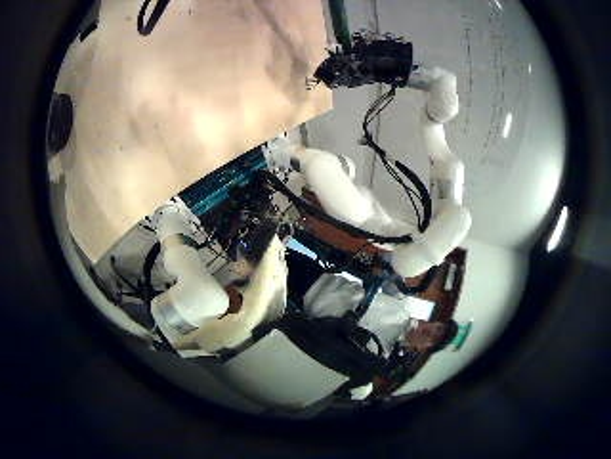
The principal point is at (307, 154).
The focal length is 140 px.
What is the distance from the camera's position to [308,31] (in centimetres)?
48.8

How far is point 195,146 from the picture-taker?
1.011ft

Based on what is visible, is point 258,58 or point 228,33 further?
point 258,58

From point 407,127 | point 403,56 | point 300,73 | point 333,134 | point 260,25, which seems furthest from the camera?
point 333,134

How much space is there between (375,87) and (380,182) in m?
0.86

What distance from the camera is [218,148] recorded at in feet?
1.18

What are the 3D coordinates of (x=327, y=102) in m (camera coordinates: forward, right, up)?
(0.710, 0.102, 0.269)

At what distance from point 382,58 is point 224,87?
1.312 feet

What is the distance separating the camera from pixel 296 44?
46.8 cm

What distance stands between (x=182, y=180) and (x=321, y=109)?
62.4cm

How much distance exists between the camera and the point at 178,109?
0.25 metres

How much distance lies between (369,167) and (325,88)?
0.90 meters

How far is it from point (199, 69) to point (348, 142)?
1242 millimetres

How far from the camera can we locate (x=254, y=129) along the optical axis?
0.44 m

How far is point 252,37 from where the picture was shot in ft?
1.11

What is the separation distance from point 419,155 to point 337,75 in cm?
103.2

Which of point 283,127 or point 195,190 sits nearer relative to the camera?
point 195,190

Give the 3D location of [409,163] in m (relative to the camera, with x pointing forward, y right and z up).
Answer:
(1.025, 0.831, -0.068)

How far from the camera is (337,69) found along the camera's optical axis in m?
0.32

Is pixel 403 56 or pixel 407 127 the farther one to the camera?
pixel 407 127

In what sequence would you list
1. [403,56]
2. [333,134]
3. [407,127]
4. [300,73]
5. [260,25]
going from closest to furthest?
[403,56]
[260,25]
[300,73]
[407,127]
[333,134]

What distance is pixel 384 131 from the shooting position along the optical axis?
1057 millimetres

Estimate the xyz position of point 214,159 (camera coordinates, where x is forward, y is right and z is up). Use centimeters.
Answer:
(35.7, -25.6, -1.3)
